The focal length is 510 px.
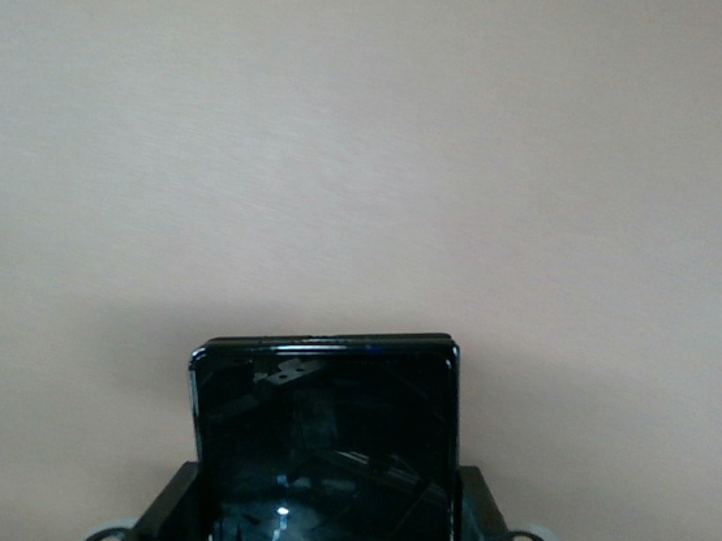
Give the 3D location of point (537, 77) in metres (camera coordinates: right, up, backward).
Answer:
(0.069, 0.075, -0.200)

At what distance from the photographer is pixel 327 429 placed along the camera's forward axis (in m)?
0.129

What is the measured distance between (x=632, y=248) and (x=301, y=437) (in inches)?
6.05

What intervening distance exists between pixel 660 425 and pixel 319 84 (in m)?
0.194

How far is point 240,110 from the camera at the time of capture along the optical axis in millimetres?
194

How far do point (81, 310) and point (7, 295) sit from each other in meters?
0.028

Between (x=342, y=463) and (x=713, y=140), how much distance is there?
19.4 centimetres

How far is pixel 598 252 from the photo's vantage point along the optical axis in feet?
0.662

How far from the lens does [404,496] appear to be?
128 mm

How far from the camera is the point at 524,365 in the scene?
20.1cm

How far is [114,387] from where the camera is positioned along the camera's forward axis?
0.635 ft

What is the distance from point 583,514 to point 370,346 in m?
0.142

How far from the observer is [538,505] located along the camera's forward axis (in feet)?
0.663

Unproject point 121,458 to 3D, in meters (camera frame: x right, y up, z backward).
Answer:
(-0.094, -0.074, -0.194)

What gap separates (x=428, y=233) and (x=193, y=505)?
12.4 cm

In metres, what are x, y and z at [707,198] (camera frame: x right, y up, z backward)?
(0.140, 0.029, -0.204)

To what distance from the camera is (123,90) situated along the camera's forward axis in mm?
192

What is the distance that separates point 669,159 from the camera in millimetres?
203
